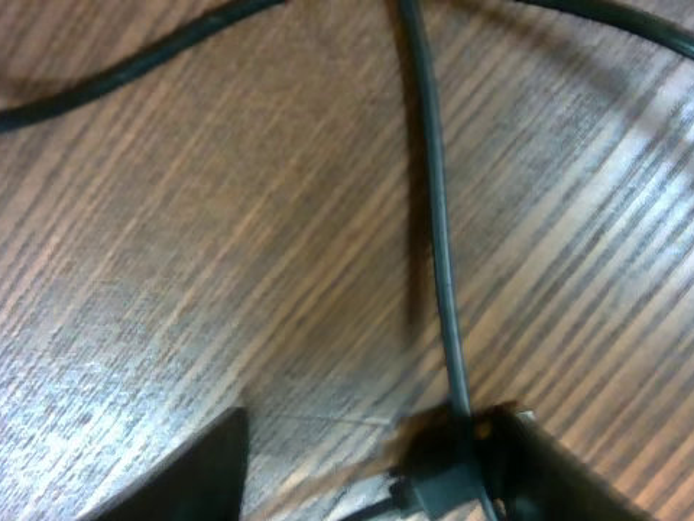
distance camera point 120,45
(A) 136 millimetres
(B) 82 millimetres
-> (B)
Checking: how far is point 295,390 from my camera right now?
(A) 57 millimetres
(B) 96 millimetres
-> (B)
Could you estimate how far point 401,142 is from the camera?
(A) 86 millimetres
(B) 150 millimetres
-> (A)
